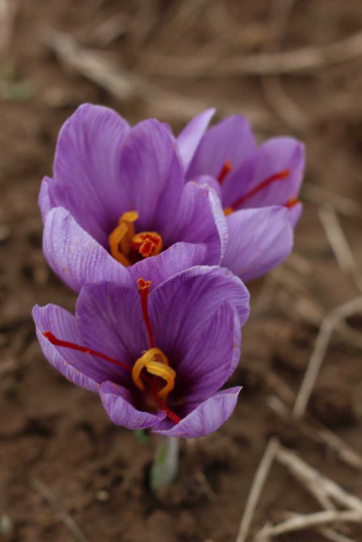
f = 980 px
distance from camera to the saffron crocus flower at [153, 348], in centimetres? Format: JSON
Answer:
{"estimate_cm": 21.5}
Is the flower cluster out past 10 cm from the camera? Format: JSON
Answer:
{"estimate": true}
Along the viewing direction, how far away is the purple petal at [90, 168], in centimetres? Format: JSON
Answer:
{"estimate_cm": 22.5}
Please verify whether the lens is less than 50 cm from point [178, 351]. Format: JSON
Answer:
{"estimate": true}
What's the depth to point [175, 294], in centimetres? Format: JSON
Answer:
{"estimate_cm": 21.0}
depth from camera for point [97, 219]
(Unit: centimetres) Format: JSON
Answer:
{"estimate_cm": 22.9}
